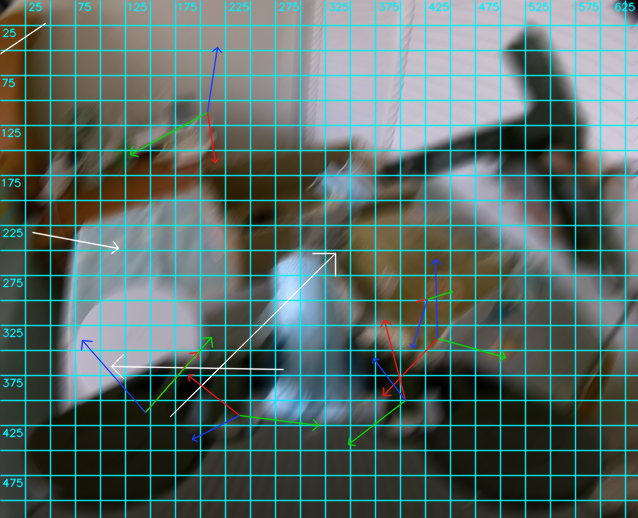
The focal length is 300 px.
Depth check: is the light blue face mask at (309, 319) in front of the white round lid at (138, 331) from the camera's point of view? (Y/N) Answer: Y
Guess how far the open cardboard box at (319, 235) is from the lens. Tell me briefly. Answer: I'd say 29.2 centimetres.
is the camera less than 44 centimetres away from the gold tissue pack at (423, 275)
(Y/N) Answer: Y
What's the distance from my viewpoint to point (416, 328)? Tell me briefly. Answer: 23.2 centimetres from the camera.
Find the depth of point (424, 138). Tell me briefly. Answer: Maybe 48.7 centimetres.
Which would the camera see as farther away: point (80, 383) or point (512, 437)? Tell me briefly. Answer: That's point (80, 383).
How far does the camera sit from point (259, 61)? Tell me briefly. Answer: 76.1 centimetres, roughly.
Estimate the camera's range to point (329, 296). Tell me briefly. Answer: It's about 14.2 centimetres away.
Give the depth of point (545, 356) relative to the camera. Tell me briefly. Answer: 23.6 centimetres from the camera.
